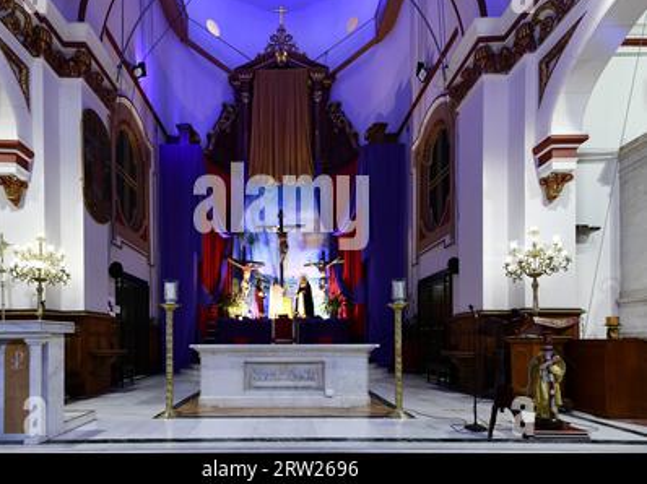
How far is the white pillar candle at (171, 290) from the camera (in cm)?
700.8
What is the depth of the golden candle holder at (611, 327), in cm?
758.2
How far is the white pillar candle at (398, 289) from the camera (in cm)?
688.7
